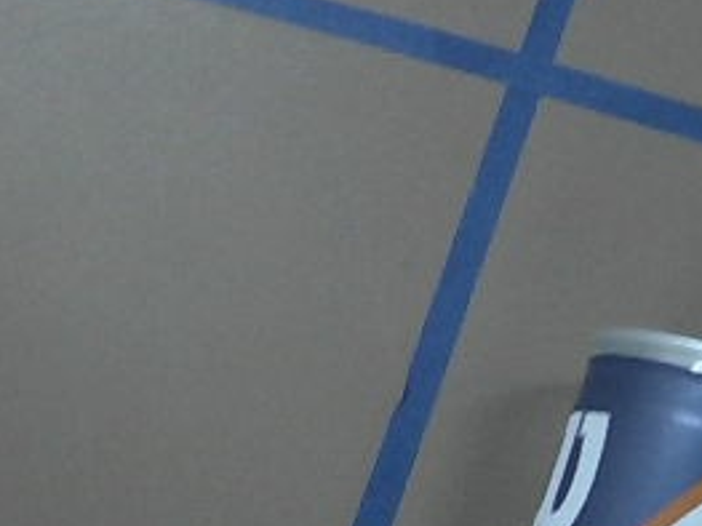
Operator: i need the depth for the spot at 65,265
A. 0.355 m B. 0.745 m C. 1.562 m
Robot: A
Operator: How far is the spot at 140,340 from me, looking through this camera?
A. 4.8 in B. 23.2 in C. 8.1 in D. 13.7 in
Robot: D
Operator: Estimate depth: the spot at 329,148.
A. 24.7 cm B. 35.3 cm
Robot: B
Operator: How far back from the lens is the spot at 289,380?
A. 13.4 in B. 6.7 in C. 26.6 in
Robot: A
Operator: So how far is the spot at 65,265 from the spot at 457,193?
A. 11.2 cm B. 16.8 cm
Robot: A
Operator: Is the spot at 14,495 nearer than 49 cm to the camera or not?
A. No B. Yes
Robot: B
